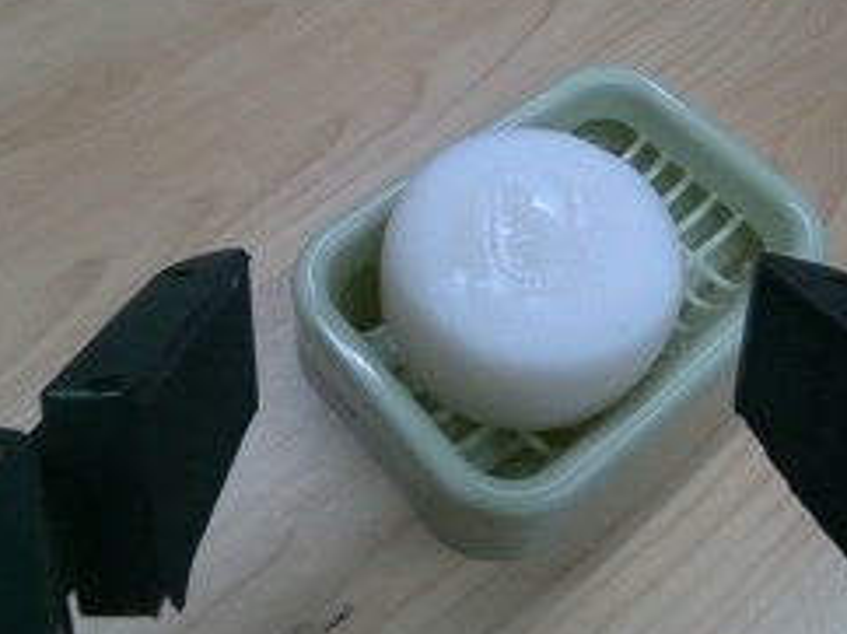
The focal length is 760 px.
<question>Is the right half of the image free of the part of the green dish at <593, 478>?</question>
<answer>No</answer>
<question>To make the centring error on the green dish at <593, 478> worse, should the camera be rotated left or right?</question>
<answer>Left</answer>
